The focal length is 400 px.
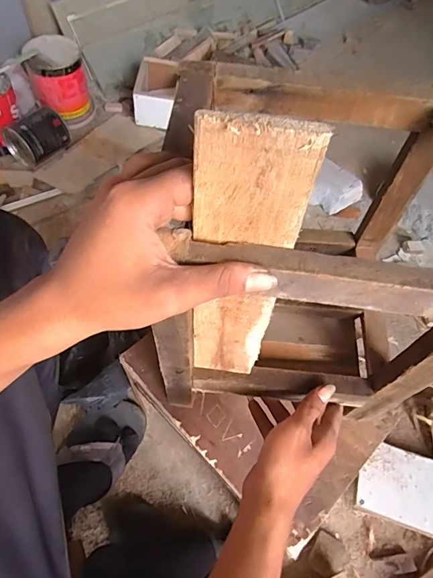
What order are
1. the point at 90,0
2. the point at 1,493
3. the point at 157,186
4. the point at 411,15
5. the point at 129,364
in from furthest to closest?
the point at 411,15 → the point at 90,0 → the point at 129,364 → the point at 1,493 → the point at 157,186

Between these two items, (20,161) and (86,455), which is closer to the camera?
(86,455)

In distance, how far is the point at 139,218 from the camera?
21.0 cm

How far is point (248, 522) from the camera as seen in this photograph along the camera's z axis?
336 millimetres

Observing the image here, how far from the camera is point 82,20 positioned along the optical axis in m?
1.18

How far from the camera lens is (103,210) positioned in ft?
0.70

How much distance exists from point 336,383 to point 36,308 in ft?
1.03

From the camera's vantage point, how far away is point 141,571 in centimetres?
53.3

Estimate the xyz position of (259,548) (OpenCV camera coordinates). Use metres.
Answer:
(0.034, 0.208, 0.321)

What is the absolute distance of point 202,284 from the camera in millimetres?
226

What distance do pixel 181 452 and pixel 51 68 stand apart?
101.3cm

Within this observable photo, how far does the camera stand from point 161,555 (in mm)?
546

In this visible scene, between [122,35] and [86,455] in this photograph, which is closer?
[86,455]

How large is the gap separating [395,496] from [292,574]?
0.671 feet

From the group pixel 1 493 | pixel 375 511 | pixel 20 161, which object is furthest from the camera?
pixel 20 161

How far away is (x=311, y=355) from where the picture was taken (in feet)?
1.55

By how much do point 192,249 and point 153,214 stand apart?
0.129ft

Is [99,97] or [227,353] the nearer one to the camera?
[227,353]

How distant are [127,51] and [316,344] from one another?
4.049ft

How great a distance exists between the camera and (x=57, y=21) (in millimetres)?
1141

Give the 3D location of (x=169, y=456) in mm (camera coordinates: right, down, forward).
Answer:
(-82, 294, 704)

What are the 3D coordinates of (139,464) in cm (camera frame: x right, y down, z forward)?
(-13.6, 30.9, 70.7)

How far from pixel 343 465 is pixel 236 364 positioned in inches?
8.39
